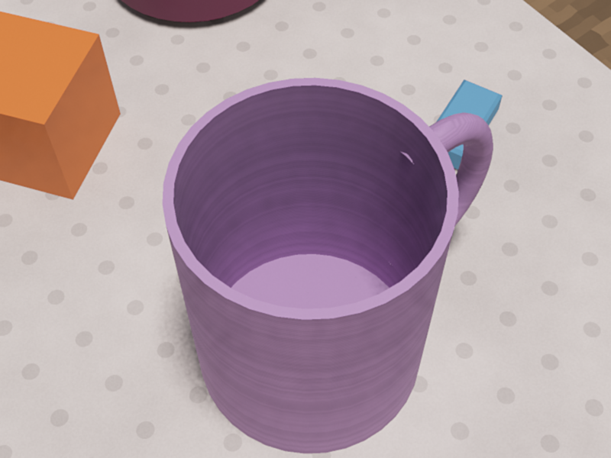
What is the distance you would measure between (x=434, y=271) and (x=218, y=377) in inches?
3.35

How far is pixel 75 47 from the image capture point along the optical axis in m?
0.346

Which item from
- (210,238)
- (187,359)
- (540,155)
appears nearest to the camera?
(210,238)

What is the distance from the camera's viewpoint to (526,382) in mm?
321

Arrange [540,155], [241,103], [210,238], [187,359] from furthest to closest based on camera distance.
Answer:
[540,155]
[187,359]
[210,238]
[241,103]

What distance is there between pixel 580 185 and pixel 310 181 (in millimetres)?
128

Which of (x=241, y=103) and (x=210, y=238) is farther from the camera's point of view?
(x=210, y=238)

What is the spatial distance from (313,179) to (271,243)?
1.56 inches

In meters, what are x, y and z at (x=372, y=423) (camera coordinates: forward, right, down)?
(0.299, 0.022, 0.065)

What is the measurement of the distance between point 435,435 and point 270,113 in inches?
4.97

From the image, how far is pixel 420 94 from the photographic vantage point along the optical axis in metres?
0.396

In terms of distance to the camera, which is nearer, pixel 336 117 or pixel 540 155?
pixel 336 117

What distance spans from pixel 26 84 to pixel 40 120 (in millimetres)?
20

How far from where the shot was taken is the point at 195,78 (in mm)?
402

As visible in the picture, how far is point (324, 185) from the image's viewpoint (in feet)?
1.010

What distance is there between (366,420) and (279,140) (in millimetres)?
96

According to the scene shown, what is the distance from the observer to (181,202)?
10.16 inches

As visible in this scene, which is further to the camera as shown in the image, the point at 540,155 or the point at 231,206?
the point at 540,155

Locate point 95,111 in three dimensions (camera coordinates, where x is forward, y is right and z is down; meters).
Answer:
(0.365, -0.086, -0.048)

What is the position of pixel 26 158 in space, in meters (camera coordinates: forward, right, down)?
(0.349, -0.109, -0.028)

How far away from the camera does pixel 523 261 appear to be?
1.145ft

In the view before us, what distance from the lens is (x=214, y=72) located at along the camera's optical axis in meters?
0.404

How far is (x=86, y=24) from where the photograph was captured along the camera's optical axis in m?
0.420
